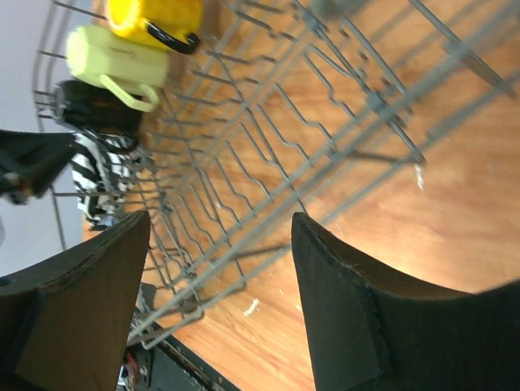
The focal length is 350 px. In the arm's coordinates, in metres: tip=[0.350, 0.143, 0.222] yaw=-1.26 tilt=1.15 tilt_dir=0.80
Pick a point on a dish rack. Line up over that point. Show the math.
Dish rack: pixel (299, 108)
Going straight down, the gripper lands at: (402, 210)
Error right in the image ≈ -0.099 m
Error up in the image ≈ 0.104 m
Image right, in the arm's axes = (cos(yaw), sin(yaw)) = (cos(-1.26), sin(-1.26)) = (0.306, -0.952)
Image up, in the arm's axes = (-sin(yaw), cos(yaw)) = (0.952, 0.306)
Move = error right · image right + error up · image up = -0.099 · (0.306, -0.952) + 0.104 · (0.952, 0.306) = (0.069, 0.126) m
Target = tip + move = (0.350, 0.143) + (0.069, 0.126) = (0.419, 0.269) m
Length of the move = √(0.069² + 0.126²) = 0.144 m
Lined up already (within 0.02 m)? 0.144 ≥ 0.02, so no
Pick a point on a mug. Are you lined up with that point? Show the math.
Mug: pixel (111, 62)
Going straight down, the gripper lands at: (402, 210)
Error right in the image ≈ -0.300 m
Error up in the image ≈ 0.179 m
Image right, in the arm's axes = (cos(yaw), sin(yaw)) = (cos(-1.26), sin(-1.26)) = (0.306, -0.952)
Image up, in the arm's axes = (-sin(yaw), cos(yaw)) = (0.952, 0.306)
Move = error right · image right + error up · image up = -0.300 · (0.306, -0.952) + 0.179 · (0.952, 0.306) = (0.079, 0.340) m
Target = tip + move = (0.350, 0.143) + (0.079, 0.340) = (0.429, 0.483) m
Length of the move = √(0.079² + 0.340²) = 0.349 m
Lined up (within 0.02 m)? 0.349 ≥ 0.02, so no
